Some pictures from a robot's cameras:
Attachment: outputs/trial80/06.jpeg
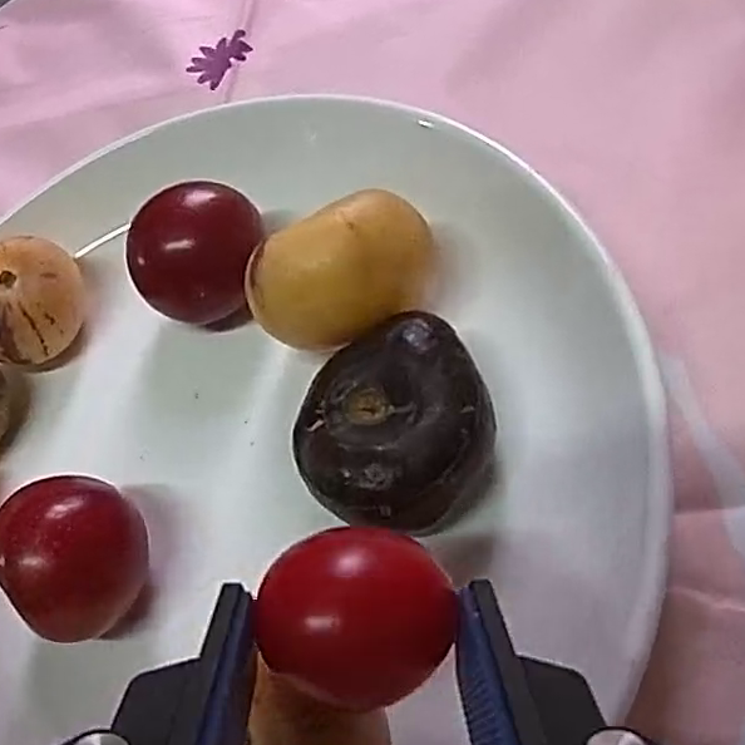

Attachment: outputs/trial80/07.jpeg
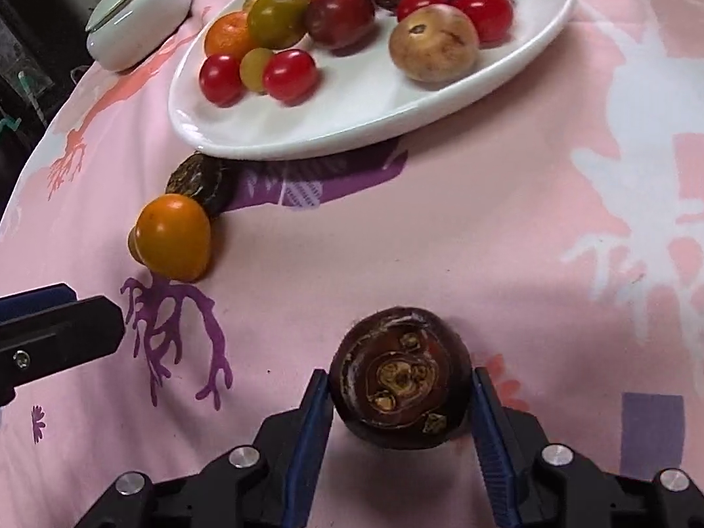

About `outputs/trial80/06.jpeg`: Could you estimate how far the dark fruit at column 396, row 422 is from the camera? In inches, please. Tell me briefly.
The depth of the dark fruit at column 396, row 422 is 6.3 in.
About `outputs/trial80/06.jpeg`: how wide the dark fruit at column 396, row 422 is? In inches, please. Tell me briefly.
Width-wise, the dark fruit at column 396, row 422 comes in at 1.8 in.
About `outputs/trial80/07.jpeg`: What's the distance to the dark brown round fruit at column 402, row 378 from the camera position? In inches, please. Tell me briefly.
The depth of the dark brown round fruit at column 402, row 378 is 4.3 in.
